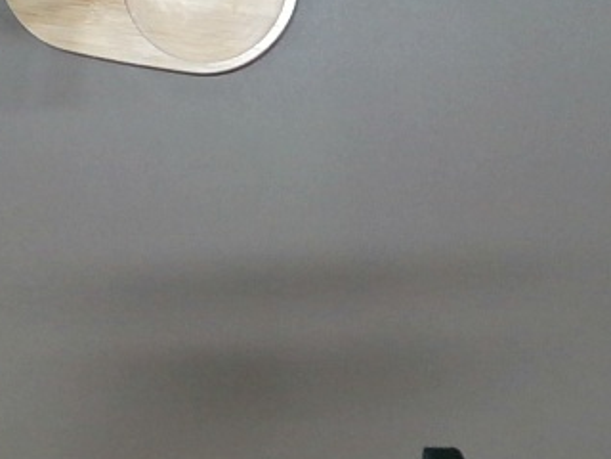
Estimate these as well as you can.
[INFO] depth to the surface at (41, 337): 56.1 centimetres.
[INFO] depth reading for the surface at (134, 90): 53.3 centimetres.
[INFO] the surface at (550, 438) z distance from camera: 57.8 centimetres.
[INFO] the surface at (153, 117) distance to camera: 53.6 centimetres.
